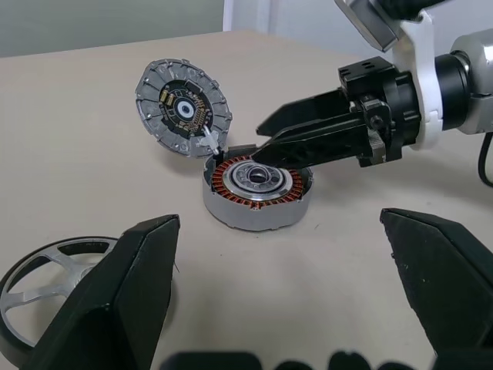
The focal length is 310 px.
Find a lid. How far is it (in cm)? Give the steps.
Pixel: (182, 105)
Opposite edges: (141, 80), (226, 137)
Apparent size = sqrt((226 - 141)^2 + (137 - 80)^2) = 102 px
Real size ≈ 8.2 cm
Distance from the camera = focal length * real size / apparent size = 310 * 8.2 / 102 = 24.9 cm
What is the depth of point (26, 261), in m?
0.146
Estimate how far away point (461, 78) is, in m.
0.176
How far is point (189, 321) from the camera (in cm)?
16.3
